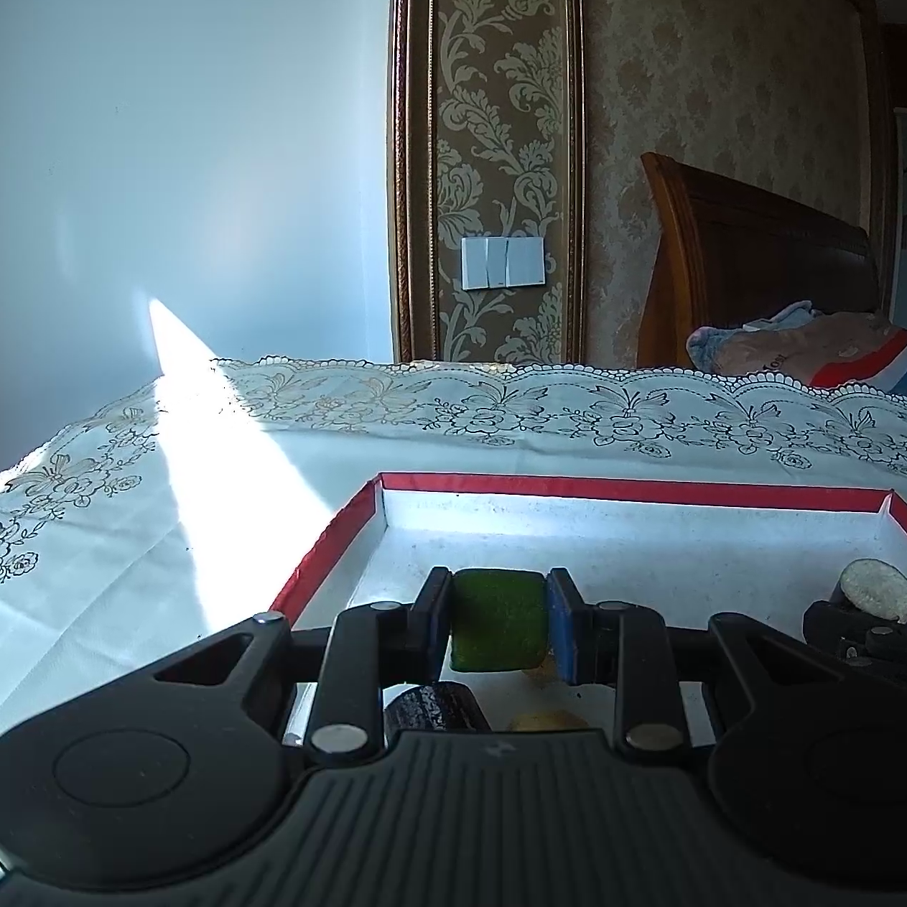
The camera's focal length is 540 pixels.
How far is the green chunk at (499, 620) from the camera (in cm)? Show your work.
Physical size ≈ 2.9 cm
Endpoints: (499, 569), (499, 671)
Size in the image = 671 - 569 = 102 px
Depth = focal length · physical size / size in the image = 540 · 2.9 / 102 = 15.4 cm
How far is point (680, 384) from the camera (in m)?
0.534
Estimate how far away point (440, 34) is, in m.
0.665
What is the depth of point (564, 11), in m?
0.763
